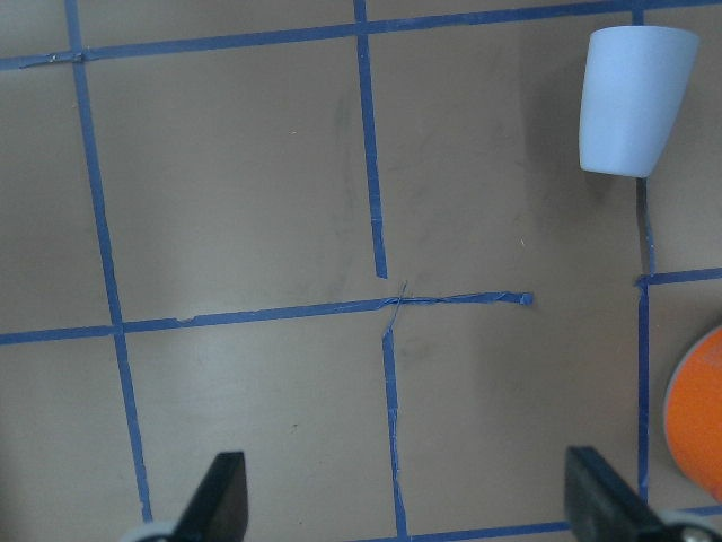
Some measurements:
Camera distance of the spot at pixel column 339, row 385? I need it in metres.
approximately 0.496 metres

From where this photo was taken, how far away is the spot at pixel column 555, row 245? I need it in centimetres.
approximately 47.7 centimetres

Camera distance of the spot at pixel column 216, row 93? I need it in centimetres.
approximately 45.2 centimetres

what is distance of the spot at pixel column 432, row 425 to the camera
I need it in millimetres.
approximately 503 millimetres

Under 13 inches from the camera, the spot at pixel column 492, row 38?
no

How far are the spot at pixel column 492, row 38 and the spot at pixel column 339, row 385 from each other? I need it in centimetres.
approximately 33.8 centimetres

